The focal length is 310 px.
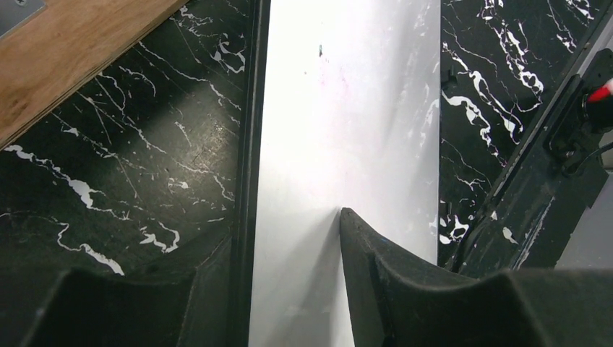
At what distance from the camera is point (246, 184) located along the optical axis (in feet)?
0.330

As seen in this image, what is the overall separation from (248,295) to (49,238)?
0.251m

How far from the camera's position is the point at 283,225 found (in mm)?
115

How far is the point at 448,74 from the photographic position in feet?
1.251

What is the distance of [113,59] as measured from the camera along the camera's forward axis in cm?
28.0

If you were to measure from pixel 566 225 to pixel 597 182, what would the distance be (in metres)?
0.087

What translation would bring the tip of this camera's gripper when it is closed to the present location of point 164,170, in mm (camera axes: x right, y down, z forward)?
(-124, -23, 138)

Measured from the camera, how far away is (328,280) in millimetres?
137

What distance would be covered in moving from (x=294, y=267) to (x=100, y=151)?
24.1 centimetres

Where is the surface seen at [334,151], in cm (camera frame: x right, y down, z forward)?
(1.5, -1.1, 14.1)

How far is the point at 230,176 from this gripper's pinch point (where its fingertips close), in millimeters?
169

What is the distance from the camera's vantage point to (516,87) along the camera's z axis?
1.344ft

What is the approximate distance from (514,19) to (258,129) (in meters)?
0.478

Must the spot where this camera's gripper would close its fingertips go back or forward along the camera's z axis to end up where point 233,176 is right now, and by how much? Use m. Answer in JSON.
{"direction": "forward", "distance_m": 0.155}

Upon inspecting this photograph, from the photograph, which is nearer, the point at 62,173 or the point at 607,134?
the point at 62,173

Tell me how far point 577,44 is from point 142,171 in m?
0.599

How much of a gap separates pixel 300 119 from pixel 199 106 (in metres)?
0.208

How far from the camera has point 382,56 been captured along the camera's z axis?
0.183 m

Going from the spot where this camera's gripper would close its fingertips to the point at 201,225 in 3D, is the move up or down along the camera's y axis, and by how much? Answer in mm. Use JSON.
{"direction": "down", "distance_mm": 28}

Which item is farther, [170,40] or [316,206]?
[170,40]

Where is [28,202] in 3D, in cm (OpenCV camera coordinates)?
(-22.8, 2.1, 25.8)

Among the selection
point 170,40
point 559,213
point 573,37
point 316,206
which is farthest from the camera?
point 573,37

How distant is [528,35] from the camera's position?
16.62 inches

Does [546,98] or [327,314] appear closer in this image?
[327,314]

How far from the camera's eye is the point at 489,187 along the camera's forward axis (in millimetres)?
387

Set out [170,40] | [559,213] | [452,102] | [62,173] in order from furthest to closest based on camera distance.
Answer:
[559,213]
[452,102]
[170,40]
[62,173]

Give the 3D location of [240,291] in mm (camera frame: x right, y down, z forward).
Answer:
(-20, 37, 101)
